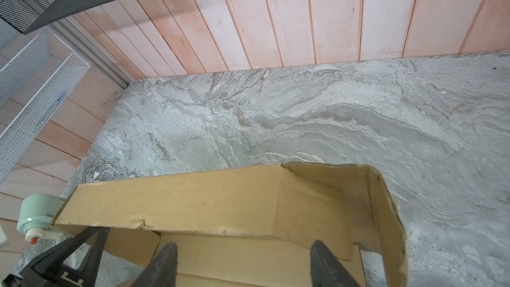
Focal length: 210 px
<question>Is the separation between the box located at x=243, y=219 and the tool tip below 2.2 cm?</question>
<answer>no</answer>
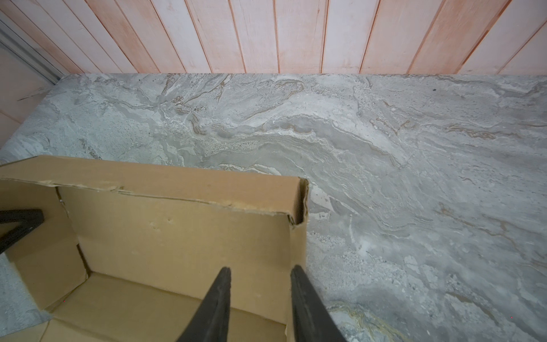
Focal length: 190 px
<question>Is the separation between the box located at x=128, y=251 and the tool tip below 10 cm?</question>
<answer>no</answer>
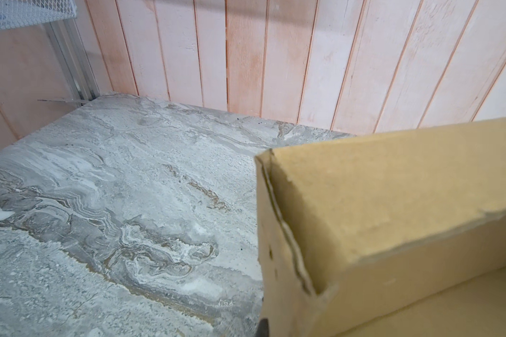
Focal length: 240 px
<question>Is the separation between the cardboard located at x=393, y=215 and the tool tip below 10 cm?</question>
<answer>yes</answer>
